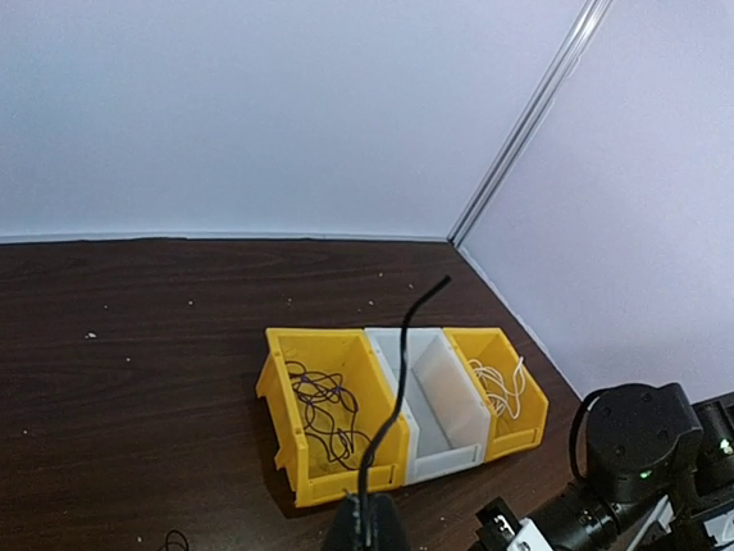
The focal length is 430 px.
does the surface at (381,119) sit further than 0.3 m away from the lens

Yes.

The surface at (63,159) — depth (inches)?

18.0

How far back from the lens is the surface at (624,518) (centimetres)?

22.4

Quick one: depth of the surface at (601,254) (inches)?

29.2

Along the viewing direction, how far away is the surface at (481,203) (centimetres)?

95.3

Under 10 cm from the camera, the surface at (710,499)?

No.

